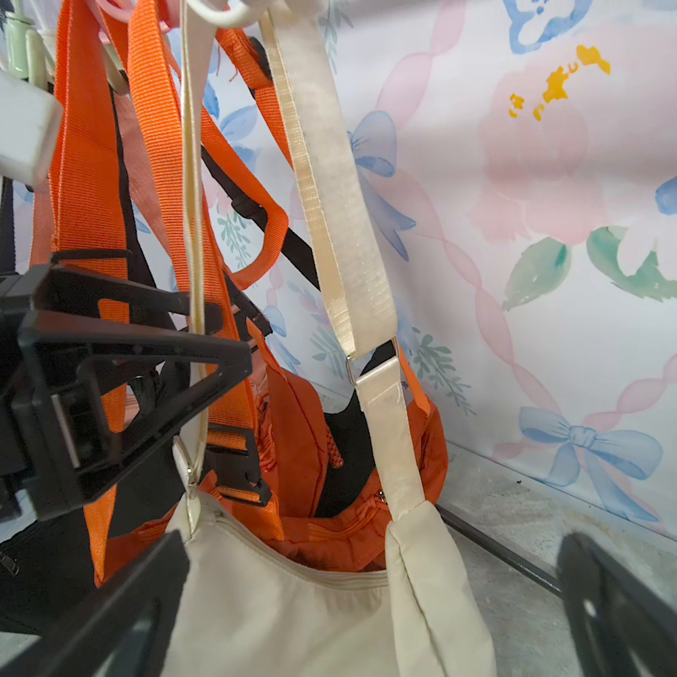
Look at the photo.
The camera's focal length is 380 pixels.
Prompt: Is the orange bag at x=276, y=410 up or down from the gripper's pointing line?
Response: Down.

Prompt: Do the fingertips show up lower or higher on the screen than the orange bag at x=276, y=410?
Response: Lower.

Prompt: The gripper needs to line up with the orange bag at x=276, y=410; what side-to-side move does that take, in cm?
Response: 10.1 cm left.

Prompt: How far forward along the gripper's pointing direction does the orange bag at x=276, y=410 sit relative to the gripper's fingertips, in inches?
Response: ~9.3 in.

